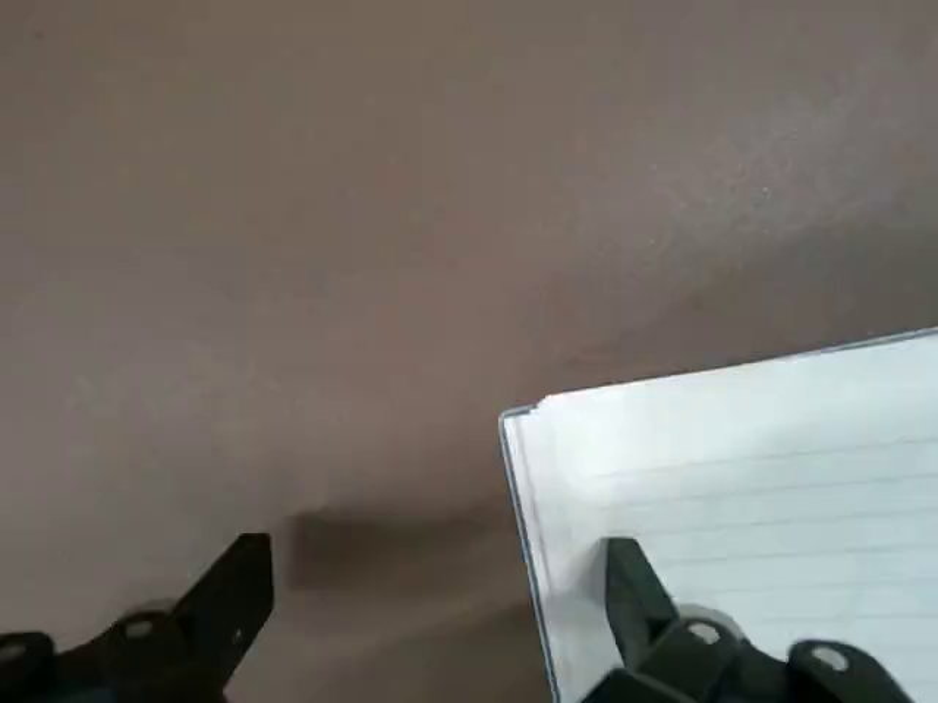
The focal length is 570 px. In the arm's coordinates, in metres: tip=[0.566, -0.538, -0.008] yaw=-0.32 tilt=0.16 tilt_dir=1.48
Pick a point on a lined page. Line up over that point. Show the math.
Lined page: pixel (735, 500)
Going straight down, the gripper lands at: (441, 543)
Gap right in the picture ≈ 0.075 m
Gap up in the picture ≈ 0.015 m
Picture right, in the arm's axes = (cos(yaw), sin(yaw)) = (cos(-0.32), sin(-0.32)) = (0.949, -0.315)
Picture up, in the arm's axes = (-sin(yaw), cos(yaw)) = (0.315, 0.949)
Move = gap right · picture right + gap up · picture up = 0.075 · (0.949, -0.315) + 0.015 · (0.315, 0.949) = (0.076, -0.009) m
Goal = tip + move = (0.566, -0.538) + (0.076, -0.009) = (0.642, -0.547) m
Distance to move = √(0.076² + (-0.009)²) = 0.077 m
Lined up already (within 0.02 m)? 0.077 ≥ 0.02, so no
